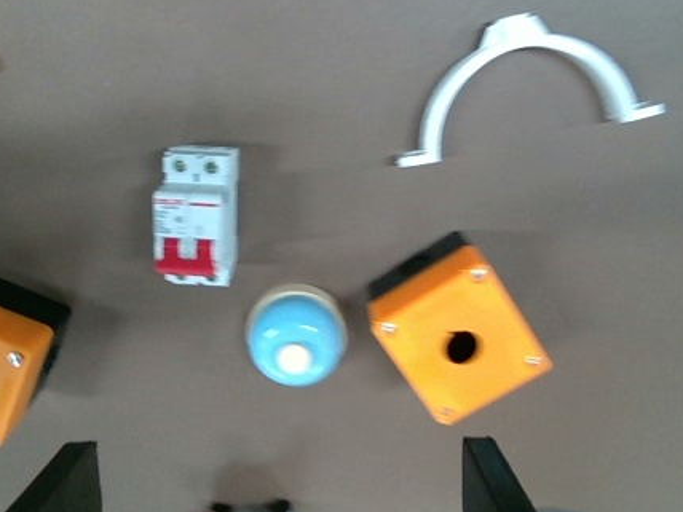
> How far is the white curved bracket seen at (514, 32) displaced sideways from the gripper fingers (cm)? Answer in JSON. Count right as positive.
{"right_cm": 12.1}
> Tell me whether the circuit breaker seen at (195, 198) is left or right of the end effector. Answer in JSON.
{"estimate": "left"}
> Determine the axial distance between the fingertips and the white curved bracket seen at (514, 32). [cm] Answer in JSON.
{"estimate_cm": 19.8}
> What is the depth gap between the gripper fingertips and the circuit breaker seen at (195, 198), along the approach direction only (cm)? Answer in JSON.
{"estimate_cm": 16.9}
